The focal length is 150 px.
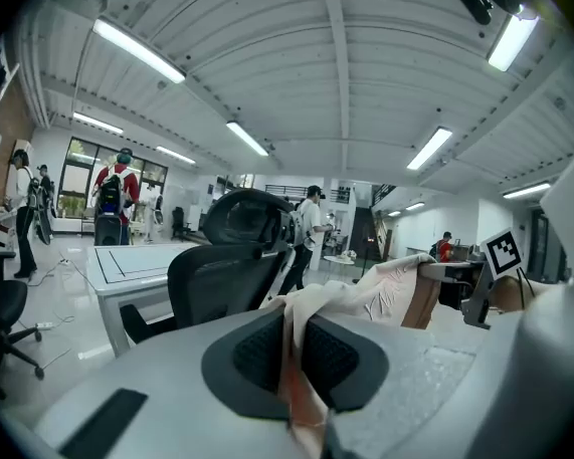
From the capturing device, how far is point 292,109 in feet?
6.679

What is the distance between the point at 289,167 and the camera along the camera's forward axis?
4397 millimetres

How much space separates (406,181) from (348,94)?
3202 mm

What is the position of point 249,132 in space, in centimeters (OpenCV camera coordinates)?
(-78.9, -204.9, 282.9)

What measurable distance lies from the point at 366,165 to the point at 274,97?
8.880 feet

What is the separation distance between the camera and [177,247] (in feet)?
3.351

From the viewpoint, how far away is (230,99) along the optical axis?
73.73 inches

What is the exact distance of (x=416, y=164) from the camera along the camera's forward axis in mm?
2065

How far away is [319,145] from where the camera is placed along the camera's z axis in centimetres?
295.6

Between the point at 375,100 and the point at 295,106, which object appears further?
the point at 295,106

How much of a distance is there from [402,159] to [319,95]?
90.69 inches

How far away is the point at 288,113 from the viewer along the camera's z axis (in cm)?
214.1

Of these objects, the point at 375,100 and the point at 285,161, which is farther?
the point at 285,161

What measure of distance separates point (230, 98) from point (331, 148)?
217.9cm

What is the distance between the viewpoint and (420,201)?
13.708 feet

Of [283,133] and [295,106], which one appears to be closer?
[295,106]

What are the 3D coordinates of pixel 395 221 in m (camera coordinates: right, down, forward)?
(4.501, -0.329, 5.498)

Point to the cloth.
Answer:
[297, 357]

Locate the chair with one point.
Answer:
(222, 271)
